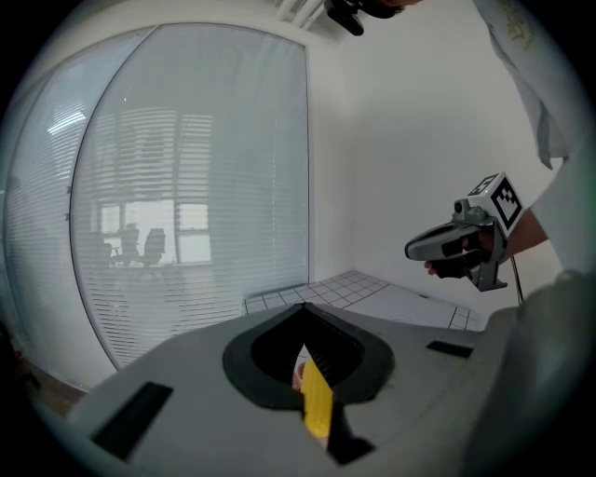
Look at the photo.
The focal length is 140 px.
distance the point at (247, 155) and the point at (278, 268)
Give it in mm.
About 476 mm.

How far into the scene is the point at (272, 306), counting from the camera? Give it in mm.
About 457 mm.

Can you tell me whether the point at (257, 202) or the point at (296, 249) is closer to the camera?
The point at (257, 202).

Which has the lower depth value, the point at (247, 155) or the point at (326, 228)?
The point at (247, 155).

